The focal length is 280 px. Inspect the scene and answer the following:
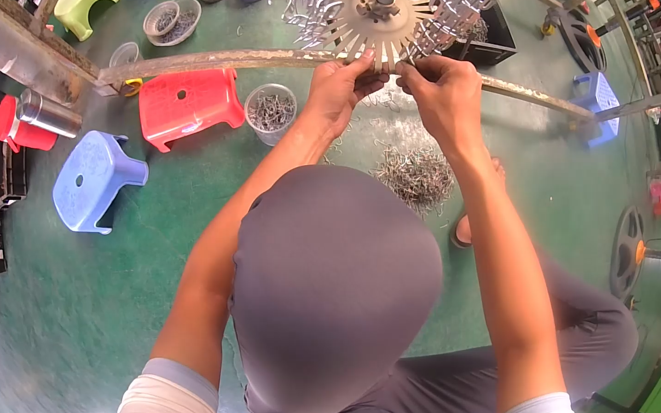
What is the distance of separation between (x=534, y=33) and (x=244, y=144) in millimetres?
1196

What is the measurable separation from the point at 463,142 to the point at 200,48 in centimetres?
70.7

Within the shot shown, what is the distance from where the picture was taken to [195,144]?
0.64m

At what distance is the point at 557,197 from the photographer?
768 mm

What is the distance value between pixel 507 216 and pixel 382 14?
1.035ft

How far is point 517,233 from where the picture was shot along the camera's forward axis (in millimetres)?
250

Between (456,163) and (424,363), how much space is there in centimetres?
33.7

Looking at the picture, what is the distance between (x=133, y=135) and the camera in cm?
61.3

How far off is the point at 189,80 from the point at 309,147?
1.325ft

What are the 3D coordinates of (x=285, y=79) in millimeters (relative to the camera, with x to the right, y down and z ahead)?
(-117, -320, 662)

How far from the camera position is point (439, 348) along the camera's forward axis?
70.4 cm

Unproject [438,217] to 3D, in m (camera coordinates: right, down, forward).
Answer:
(0.275, 0.029, 0.688)

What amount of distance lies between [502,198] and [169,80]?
67.8 cm

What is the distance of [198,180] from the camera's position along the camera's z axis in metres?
0.63

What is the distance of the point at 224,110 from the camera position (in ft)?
1.83

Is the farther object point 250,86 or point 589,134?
point 589,134

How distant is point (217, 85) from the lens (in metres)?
0.54

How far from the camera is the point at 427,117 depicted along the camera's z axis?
28.5 cm

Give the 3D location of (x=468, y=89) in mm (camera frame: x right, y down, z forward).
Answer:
(147, -124, 257)
